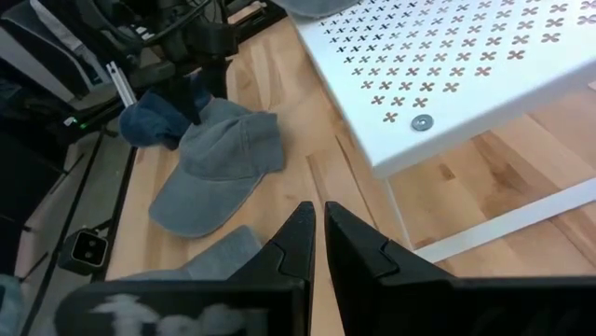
Relative to the camera, the spot at pixel <575, 107> sits at a depth of 27 cm.
Relative to the camera, the spot at pixel <485, 124> sits at a depth of 13 cm.
Relative to the camera, the spot at pixel <339, 122> sits at a depth of 39 cm.
Relative to the camera, the spot at pixel <264, 26> sits at a depth of 67 cm.
Relative to the camera, the spot at pixel <359, 60> sits at a depth of 19 cm.
Relative to the camera, the spot at pixel <354, 98> sits at a depth of 17 cm.
The spot at pixel <397, 96> is at a depth of 15 cm.
The spot at pixel <339, 122> and the spot at pixel <354, 98> sit about 23 cm from each other.
